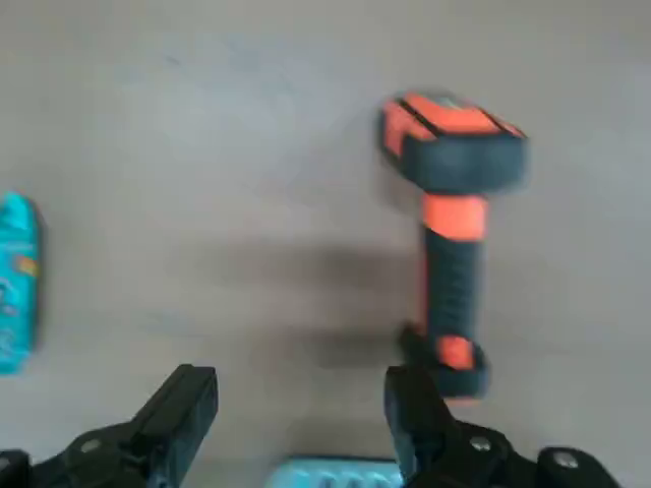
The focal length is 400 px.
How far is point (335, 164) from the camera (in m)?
0.282
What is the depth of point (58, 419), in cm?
30.3
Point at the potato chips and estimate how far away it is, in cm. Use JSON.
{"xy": [16, 285], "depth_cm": 27.0}
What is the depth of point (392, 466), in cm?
31.3
